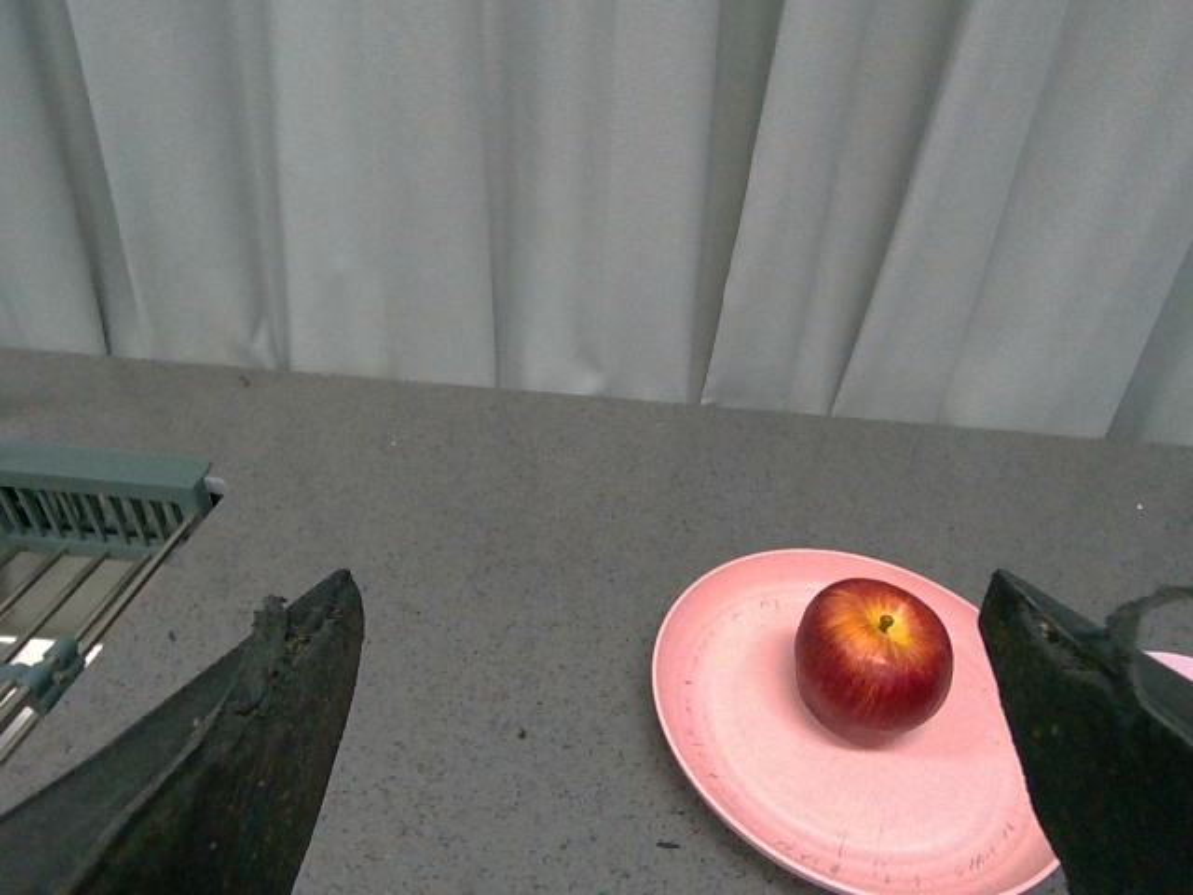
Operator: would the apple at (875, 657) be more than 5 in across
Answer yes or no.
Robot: no
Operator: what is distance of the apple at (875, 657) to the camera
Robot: 372 mm
